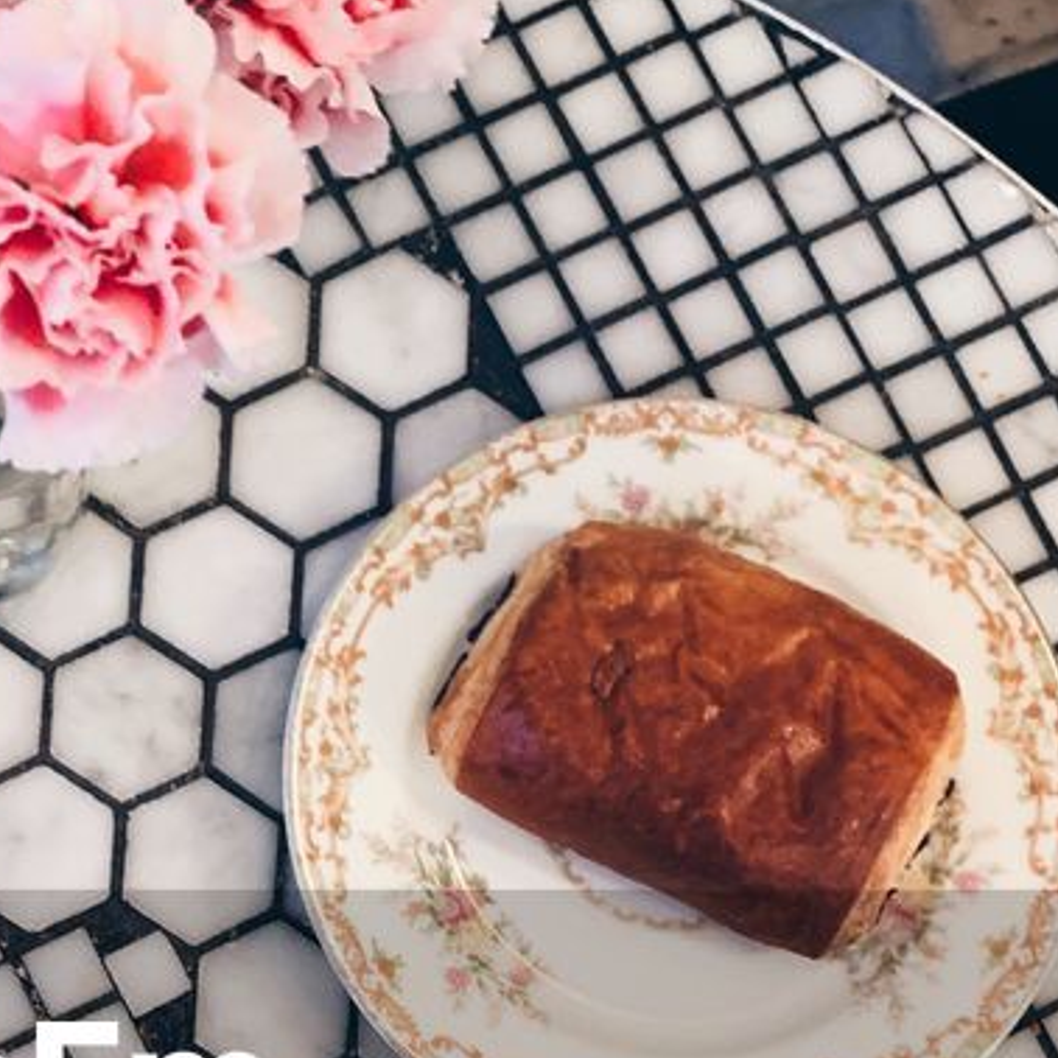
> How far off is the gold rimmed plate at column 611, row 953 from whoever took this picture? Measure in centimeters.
74.0 cm
